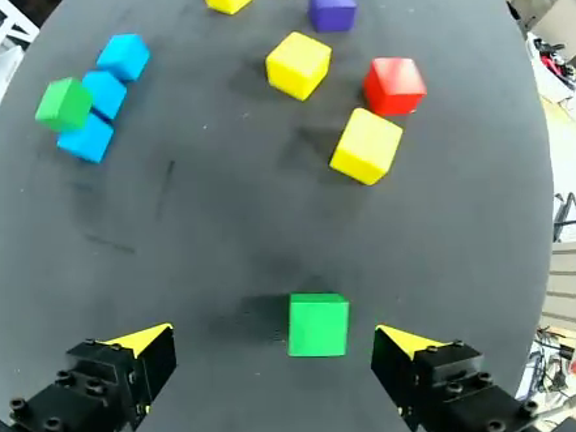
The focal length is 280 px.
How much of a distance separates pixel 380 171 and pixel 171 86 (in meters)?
0.166

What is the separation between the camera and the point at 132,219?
0.171 metres

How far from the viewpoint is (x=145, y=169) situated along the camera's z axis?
0.578ft

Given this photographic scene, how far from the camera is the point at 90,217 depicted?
17.2 cm

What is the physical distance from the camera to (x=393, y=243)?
16.7 centimetres

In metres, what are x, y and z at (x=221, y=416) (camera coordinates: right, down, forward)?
(-0.045, 0.140, 0.150)

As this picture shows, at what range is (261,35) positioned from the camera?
0.626ft

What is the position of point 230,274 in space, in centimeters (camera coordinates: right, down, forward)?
(-3.5, 3.6, 16.5)

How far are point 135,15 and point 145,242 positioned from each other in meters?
0.248

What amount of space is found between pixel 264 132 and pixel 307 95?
4.0 centimetres

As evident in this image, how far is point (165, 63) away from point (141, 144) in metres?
0.077

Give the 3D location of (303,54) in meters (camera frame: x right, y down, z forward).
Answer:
(0.011, -0.103, 0.154)

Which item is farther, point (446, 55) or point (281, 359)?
point (446, 55)

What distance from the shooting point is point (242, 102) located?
0.182 m

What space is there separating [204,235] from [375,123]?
0.408ft

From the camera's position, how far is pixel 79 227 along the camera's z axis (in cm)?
17.1

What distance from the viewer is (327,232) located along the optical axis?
0.168m

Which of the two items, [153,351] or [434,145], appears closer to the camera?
[153,351]

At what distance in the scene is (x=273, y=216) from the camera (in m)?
0.170

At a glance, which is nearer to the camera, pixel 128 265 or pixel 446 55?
pixel 128 265

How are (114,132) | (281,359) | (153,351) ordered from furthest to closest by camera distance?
(114,132) → (281,359) → (153,351)

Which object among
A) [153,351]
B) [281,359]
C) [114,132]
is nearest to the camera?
[153,351]

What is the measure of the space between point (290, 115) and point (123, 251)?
0.493ft
